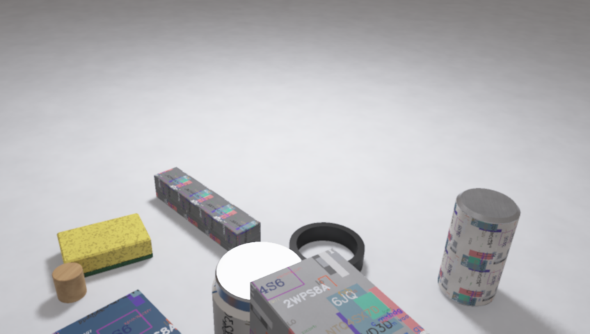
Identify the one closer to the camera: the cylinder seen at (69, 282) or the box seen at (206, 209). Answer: The cylinder
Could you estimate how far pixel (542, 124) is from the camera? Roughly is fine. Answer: 103 cm
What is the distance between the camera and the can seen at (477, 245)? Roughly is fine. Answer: 52 cm
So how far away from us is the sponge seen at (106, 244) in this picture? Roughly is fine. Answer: 59 cm
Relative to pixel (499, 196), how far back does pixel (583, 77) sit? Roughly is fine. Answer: 77 cm
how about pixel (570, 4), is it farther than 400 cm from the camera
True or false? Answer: False
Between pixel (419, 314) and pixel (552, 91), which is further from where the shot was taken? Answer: Pixel (552, 91)
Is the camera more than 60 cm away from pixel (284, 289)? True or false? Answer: False
